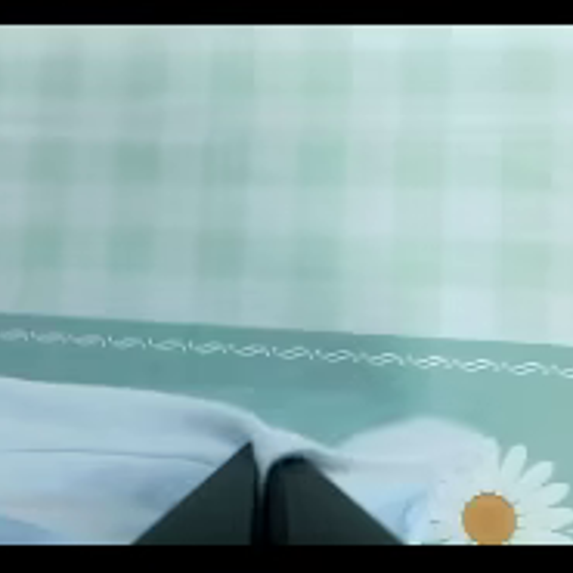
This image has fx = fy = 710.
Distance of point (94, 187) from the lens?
Depth: 24.1 inches.

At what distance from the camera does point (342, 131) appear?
It's 23.3 inches away.

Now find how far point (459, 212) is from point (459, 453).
Just about 7.4 inches.

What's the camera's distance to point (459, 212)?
Estimated at 22.3 inches.

